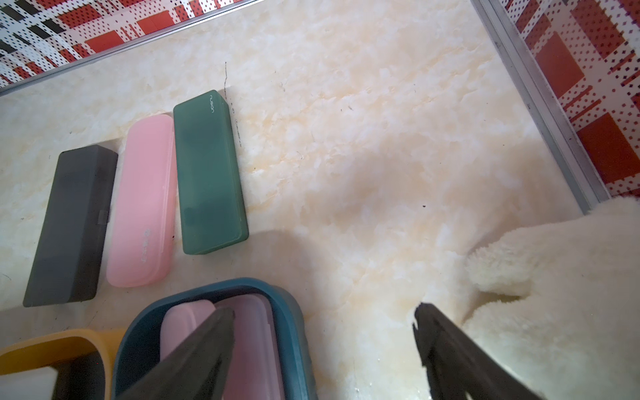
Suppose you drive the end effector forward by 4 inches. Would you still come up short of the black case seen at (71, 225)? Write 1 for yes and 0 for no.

1

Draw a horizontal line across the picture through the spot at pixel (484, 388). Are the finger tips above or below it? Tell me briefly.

In the picture, the finger tips are above the spot at pixel (484, 388).

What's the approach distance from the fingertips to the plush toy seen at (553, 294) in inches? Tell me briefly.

Around 1.7 inches forward.

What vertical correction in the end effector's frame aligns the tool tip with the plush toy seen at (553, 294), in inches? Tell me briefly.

Go 1.1 inches down.

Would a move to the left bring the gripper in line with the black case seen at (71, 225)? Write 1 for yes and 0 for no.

1

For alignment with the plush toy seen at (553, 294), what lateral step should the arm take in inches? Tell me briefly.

Looks like 5.7 inches to the right.

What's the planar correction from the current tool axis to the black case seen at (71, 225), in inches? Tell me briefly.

It's 13.4 inches to the left and 3.0 inches down.

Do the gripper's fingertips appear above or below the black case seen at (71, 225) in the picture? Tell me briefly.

The gripper's fingertips appear below the black case seen at (71, 225) in the picture.

